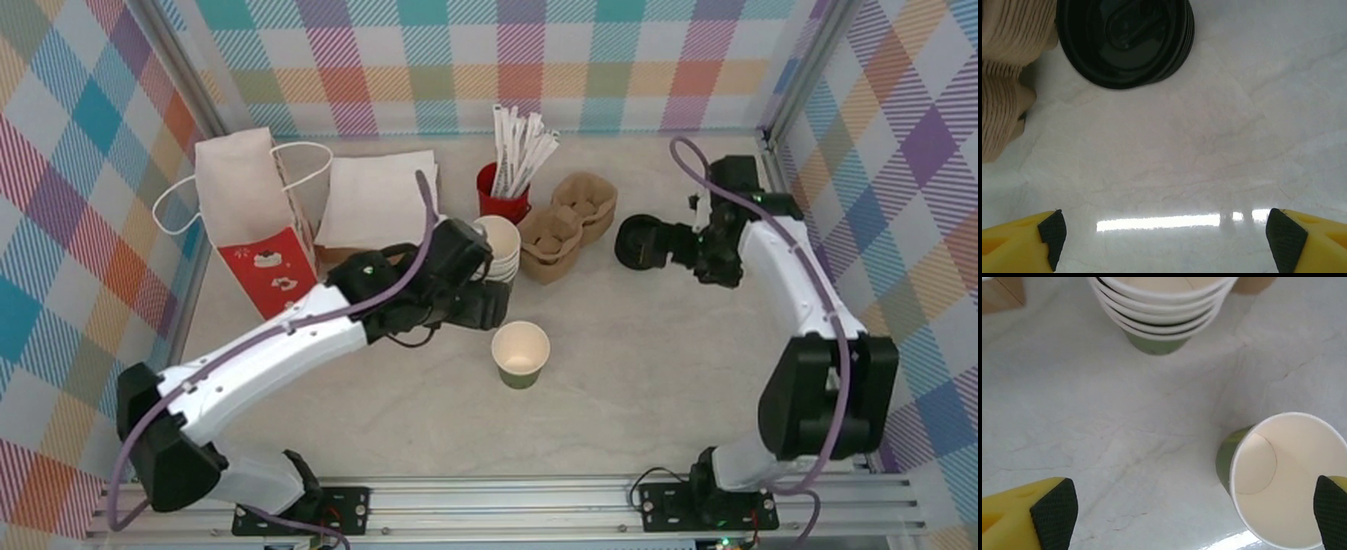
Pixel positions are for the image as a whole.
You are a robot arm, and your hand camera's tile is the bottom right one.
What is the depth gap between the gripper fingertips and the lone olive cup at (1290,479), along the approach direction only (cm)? 13.9 cm
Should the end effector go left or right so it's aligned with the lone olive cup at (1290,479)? right
